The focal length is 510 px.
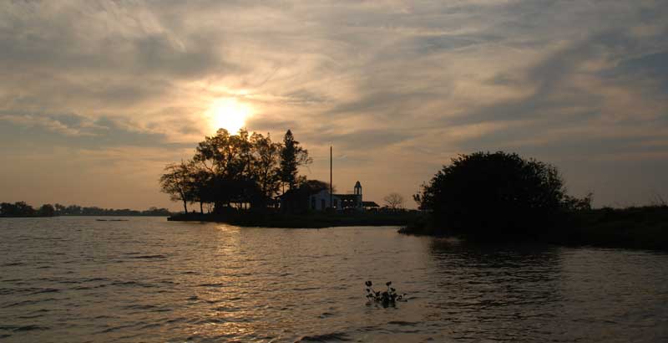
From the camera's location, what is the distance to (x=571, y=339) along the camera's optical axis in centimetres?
1183

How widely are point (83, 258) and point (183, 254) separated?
634 centimetres

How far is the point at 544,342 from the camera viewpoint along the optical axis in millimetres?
11539

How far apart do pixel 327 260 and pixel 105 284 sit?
525 inches

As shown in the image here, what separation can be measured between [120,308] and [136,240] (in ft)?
132

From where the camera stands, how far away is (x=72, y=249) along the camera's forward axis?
4012 centimetres

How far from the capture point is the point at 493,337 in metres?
12.1

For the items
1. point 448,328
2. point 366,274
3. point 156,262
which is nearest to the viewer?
point 448,328

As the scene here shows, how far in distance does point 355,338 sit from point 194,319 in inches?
200

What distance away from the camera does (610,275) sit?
22.2m

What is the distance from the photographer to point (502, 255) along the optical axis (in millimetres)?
33969

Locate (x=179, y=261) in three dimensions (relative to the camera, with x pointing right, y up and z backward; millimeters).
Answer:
(-9318, -5429, -31031)

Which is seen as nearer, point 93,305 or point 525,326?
point 525,326

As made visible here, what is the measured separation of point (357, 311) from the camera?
1531 cm

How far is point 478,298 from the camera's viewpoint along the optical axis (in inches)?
688

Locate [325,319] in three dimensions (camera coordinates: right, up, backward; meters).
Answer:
(-0.24, -4.12, -14.34)

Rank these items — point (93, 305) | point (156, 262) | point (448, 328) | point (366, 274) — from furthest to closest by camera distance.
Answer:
point (156, 262) > point (366, 274) > point (93, 305) > point (448, 328)

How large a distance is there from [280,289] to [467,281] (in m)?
7.87

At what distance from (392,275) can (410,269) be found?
98.4 inches

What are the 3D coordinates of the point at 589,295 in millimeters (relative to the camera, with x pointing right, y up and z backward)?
(8698, -4214, -17438)

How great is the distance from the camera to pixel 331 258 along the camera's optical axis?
105ft

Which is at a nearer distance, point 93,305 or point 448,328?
point 448,328

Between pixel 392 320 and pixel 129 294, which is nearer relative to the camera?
pixel 392 320
